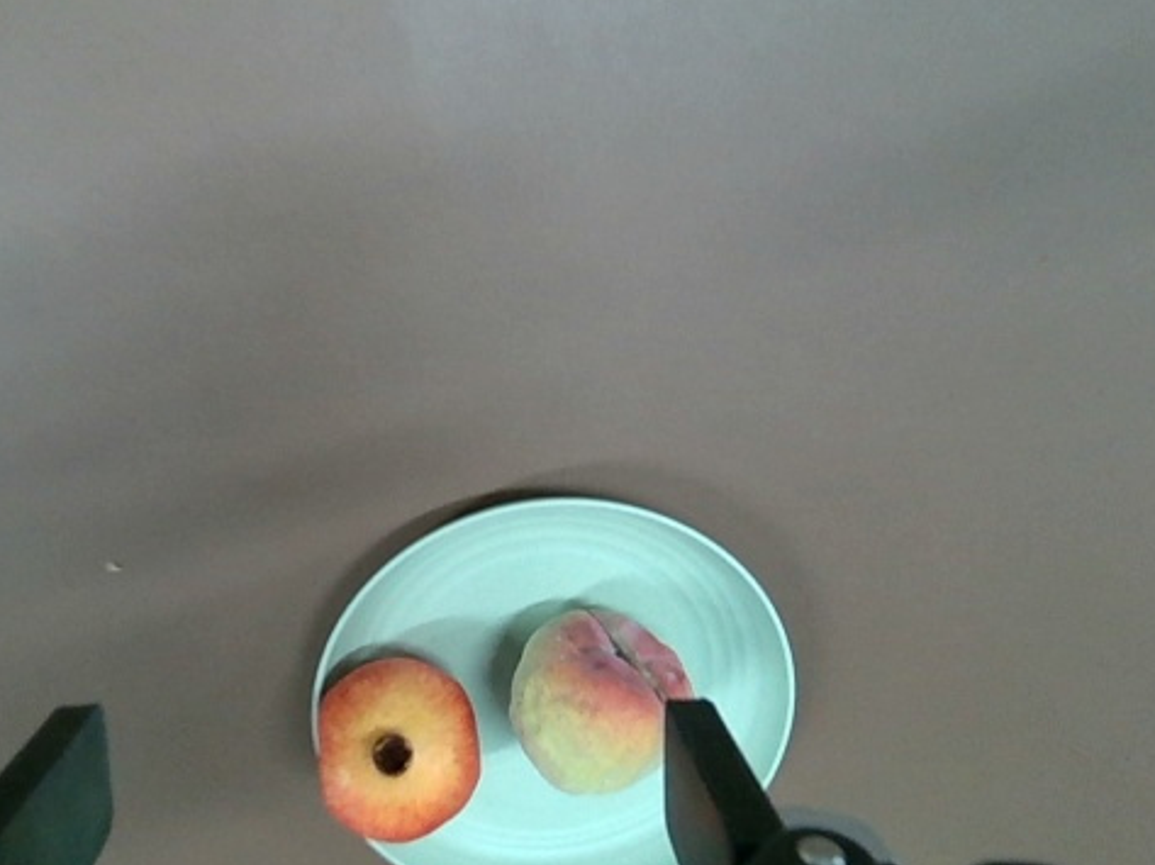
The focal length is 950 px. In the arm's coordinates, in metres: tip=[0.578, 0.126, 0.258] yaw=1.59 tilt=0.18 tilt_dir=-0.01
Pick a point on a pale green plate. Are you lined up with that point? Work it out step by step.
Pale green plate: at (483, 578)
Going straight down, the gripper lands at: (419, 342)
Offset right in the image ≈ 0.027 m
Offset up in the image ≈ -0.113 m
Image right, in the arm's axes = (cos(yaw), sin(yaw)) = (cos(1.59), sin(1.59)) = (-0.019, 1.000)
Image up, in the arm's axes = (-sin(yaw), cos(yaw)) = (-1.000, -0.019)
Move = offset right × image right + offset up × image up = 0.027 × (-0.019, 1.000) + (-0.113) × (-1.000, -0.019) = (0.112, 0.029) m
New position = tip + move = (0.578, 0.126) + (0.112, 0.029) = (0.690, 0.155) m
Length of the move = √(0.112² + 0.029²) = 0.116 m
Lined up (within 0.02 m)? 0.116 ≥ 0.02, so no
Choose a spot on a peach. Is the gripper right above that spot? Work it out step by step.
Peach: at (598, 676)
Going straight down, the gripper lands at: (419, 342)
Offset right in the image ≈ 0.072 m
Offset up in the image ≈ -0.131 m
Image right, in the arm's axes = (cos(yaw), sin(yaw)) = (cos(1.59), sin(1.59)) = (-0.019, 1.000)
Image up, in the arm's axes = (-sin(yaw), cos(yaw)) = (-1.000, -0.019)
Move = offset right × image right + offset up × image up = 0.072 × (-0.019, 1.000) + (-0.131) × (-1.000, -0.019) = (0.130, 0.074) m
New position = tip + move = (0.578, 0.126) + (0.130, 0.074) = (0.708, 0.200) m
Length of the move = √(0.130² + 0.074²) = 0.150 m
Lined up (within 0.02 m)? 0.150 ≥ 0.02, so no
